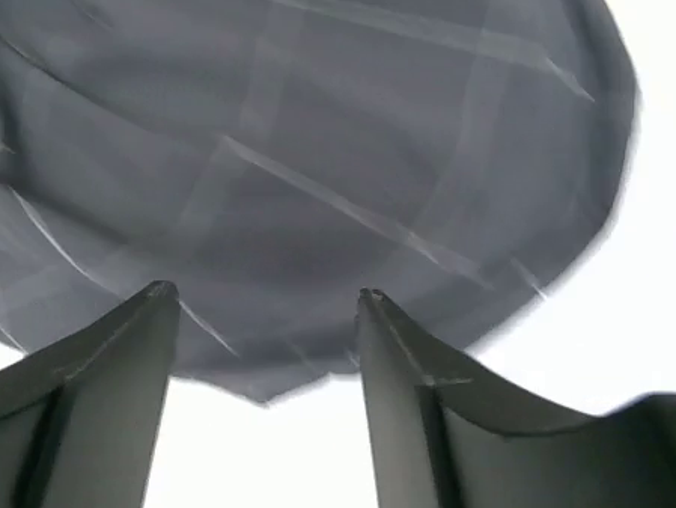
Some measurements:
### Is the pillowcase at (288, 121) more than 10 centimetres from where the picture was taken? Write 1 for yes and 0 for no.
1

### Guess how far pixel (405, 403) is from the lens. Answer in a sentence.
The depth is 8.8 centimetres.

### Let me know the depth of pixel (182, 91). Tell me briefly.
25.2 centimetres or so.

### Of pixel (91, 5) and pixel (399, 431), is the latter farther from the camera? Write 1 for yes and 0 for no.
0

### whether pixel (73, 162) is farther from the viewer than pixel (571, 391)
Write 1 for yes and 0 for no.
0

